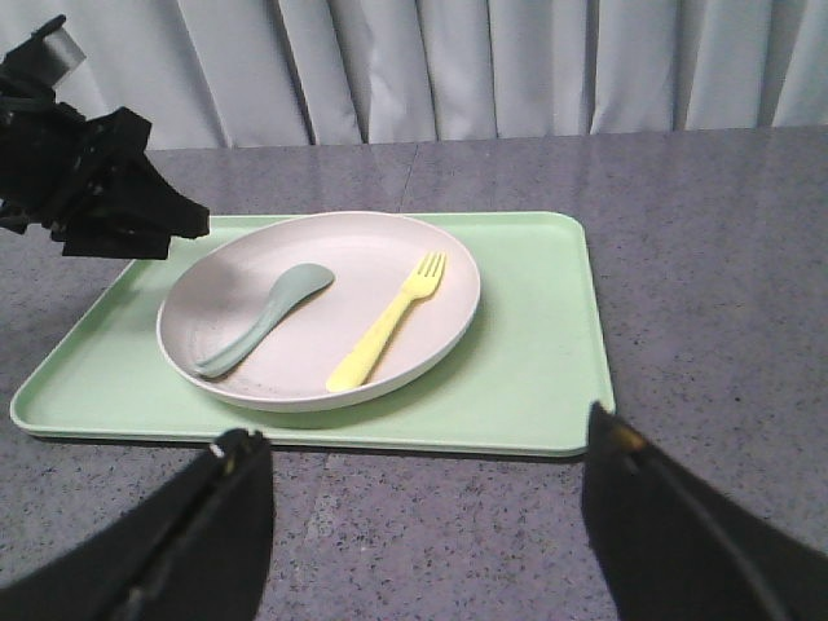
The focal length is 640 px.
| the tray located at 531,325 horizontal side vs hand | Right |
| finger-to-plate located at 456,293 gap | 35.2 centimetres |
| fingertip plane to the spoon located at 259,325 | 32.3 centimetres |
| the tray located at 531,325 forward offset from the jaw tips along the tool axis | 31.3 centimetres |
| gripper approach offset of the fork located at 387,325 | 31.1 centimetres |
| lateral gap from the gripper to the spoon located at 259,325 | Left 11.4 centimetres |
